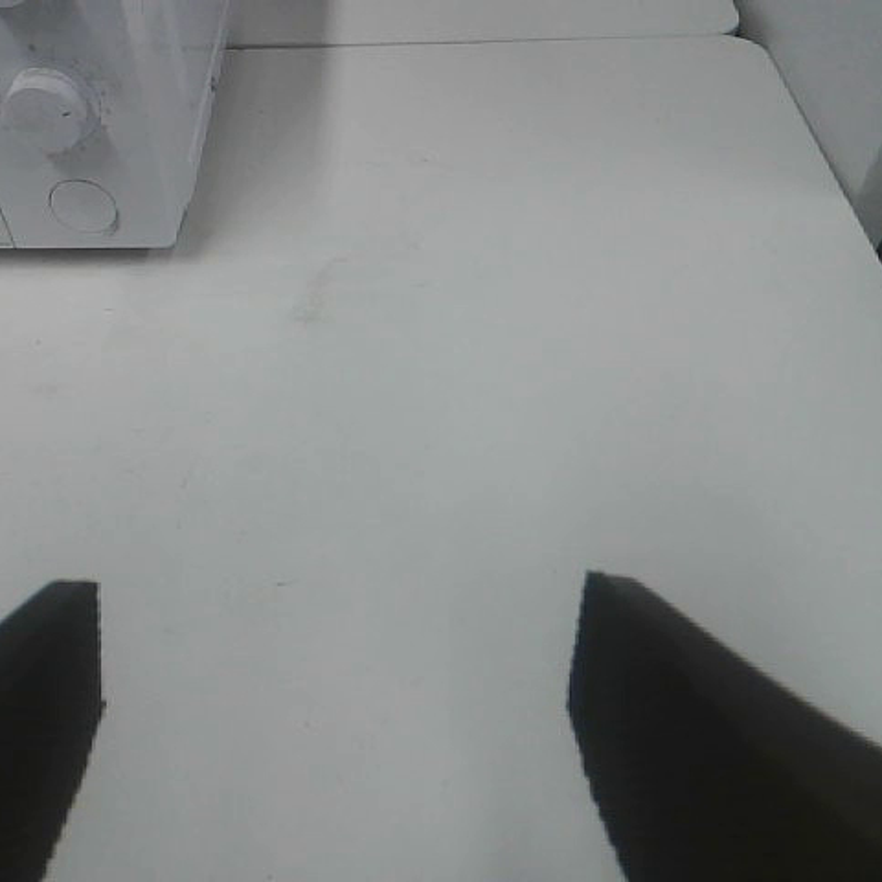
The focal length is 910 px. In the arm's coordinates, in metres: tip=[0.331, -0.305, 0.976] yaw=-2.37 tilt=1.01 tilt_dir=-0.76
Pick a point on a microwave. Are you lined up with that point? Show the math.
Microwave: at (118, 94)
Where the gripper would land if lowered vertically: below the image
Offset right in the image ≈ -0.109 m
Offset up in the image ≈ 0.344 m
Image right, in the arm's axes = (cos(yaw), sin(yaw)) = (cos(-2.37), sin(-2.37)) = (-0.717, -0.697)
Image up, in the arm's axes = (-sin(yaw), cos(yaw)) = (0.697, -0.717)
Move = offset right × image right + offset up × image up = -0.109 × (-0.717, -0.697) + 0.344 × (0.697, -0.717) = (0.318, -0.171) m
Goal = tip + move = (0.331, -0.305) + (0.318, -0.171) = (0.649, -0.476) m
Distance to move = √(0.318² + (-0.171)²) = 0.361 m
Lined up (within 0.02 m)? 0.361 ≥ 0.02, so no
